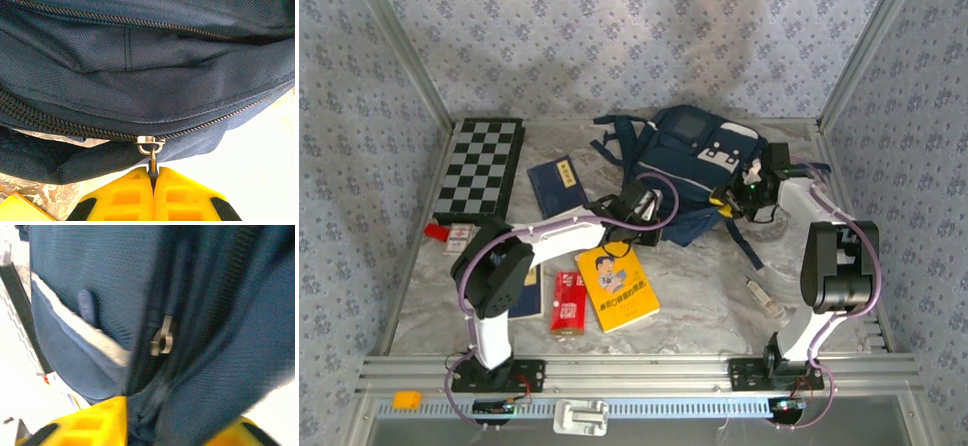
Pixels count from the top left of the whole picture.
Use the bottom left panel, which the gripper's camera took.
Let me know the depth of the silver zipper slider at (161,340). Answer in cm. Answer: 7.9 centimetres
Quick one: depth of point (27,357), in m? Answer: 0.735 metres
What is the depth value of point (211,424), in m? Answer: 0.060 metres
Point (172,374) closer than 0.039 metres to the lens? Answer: no
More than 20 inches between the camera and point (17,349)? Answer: yes
